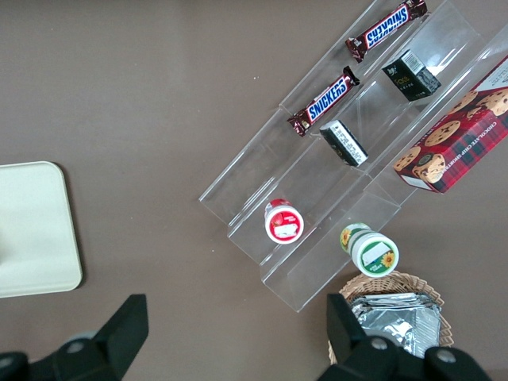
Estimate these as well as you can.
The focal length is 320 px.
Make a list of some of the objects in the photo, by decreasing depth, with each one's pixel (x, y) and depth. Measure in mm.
1. wicker basket: [396, 282]; 619 mm
2. clear acrylic tiered shelf: [330, 195]; 607 mm
3. brown chocolate bar: [305, 118]; 509 mm
4. small black box: [410, 75]; 431 mm
5. white red-lidded container: [284, 224]; 392 mm
6. white green-lidded container: [374, 253]; 366 mm

